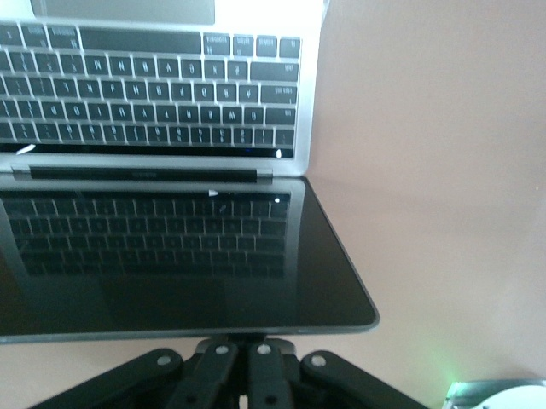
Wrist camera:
The spot at pixel [214, 101] has a depth from the camera of 28cm.
The spot at pixel [214, 101] lies at a distance from the spot at pixel [255, 47] of about 6cm.
Looking at the spot at pixel [255, 47] and the spot at pixel [52, 263], the one further back is the spot at pixel [255, 47].
Of the spot at pixel [248, 226] and the spot at pixel [131, 87], the one with the larger depth is the spot at pixel [131, 87].
Seen from the camera, the spot at pixel [229, 319] lies at a depth of 14cm.
In the real scene, the spot at pixel [248, 226] and the spot at pixel [515, 36] are separated by 29cm, point to point.
In camera coordinates, the spot at pixel [515, 36] has a depth of 29cm.
The direct distance between the spot at pixel [131, 87] and the spot at pixel [229, 319] works out to 22cm.
